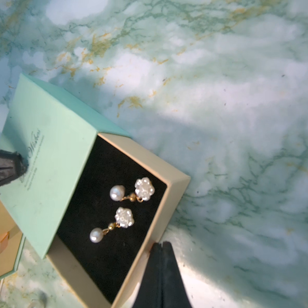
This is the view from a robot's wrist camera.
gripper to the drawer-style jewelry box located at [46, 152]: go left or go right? left
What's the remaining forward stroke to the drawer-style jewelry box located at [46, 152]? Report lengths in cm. ~4.2 centimetres
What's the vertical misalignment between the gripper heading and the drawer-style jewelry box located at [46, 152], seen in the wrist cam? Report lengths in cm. up by 3.6 centimetres
